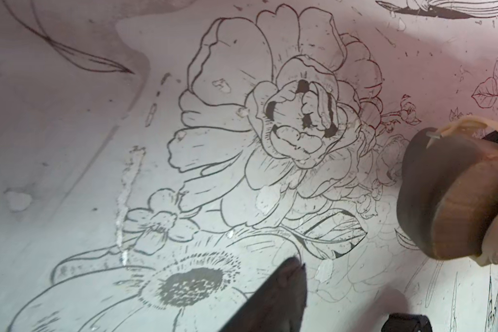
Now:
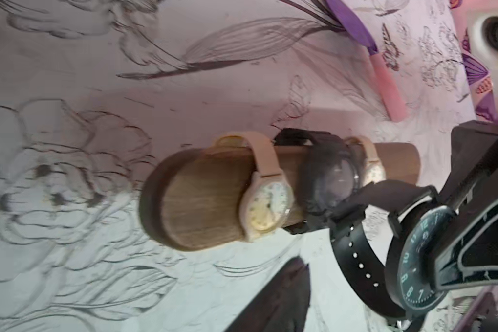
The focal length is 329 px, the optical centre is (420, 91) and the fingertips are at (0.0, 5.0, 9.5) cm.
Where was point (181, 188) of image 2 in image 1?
[457, 192]
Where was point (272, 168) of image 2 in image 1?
out of view
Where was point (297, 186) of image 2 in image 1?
out of view
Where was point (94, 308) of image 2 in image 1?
[307, 240]
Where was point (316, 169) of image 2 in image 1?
out of view
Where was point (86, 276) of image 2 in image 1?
[308, 207]
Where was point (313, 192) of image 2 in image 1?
out of view
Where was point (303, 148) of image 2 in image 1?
out of view
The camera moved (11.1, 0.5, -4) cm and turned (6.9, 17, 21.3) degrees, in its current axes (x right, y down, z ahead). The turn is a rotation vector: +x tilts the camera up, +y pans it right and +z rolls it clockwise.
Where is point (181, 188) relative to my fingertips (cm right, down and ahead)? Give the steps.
Match in image 1: (457, 192)
Lens distortion: small
With the camera's turn undone = (457, 192) rotated by (-6.9, -17, -21.3) degrees = (404, 233)
Shift in x = 404 - 181 = 223 px
Pixels from centre = 404 - 420 = -16 px
Depth = (focal length · move right - pixels from centre · move ahead) / shift = (329 · 11.1 - (-16) · (-4)) / 223 = (3651.9 - 64) / 223 = 3587.9 / 223 = 16.1 cm
Right of the camera ≈ -11.7 cm
Down from the camera ≈ 4.4 cm
Offset = (right, down, depth) - fingertips = (-11.7, 4.4, 16.1) - (0.0, 5.0, 9.5) = (-11.7, -0.6, 6.6) cm
Between the fingers? no
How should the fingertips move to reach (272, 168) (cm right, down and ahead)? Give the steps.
Match in image 1: out of view, so can't triangulate
Depth by eye ≈ 20.0 cm
Right of the camera ≈ -9.0 cm
Down from the camera ≈ 4.4 cm
Offset = (right, down, depth) - fingertips = (-9.0, 4.4, 20.0) - (0.0, 5.0, 9.5) = (-9.0, -0.6, 10.5) cm
Between the fingers? no
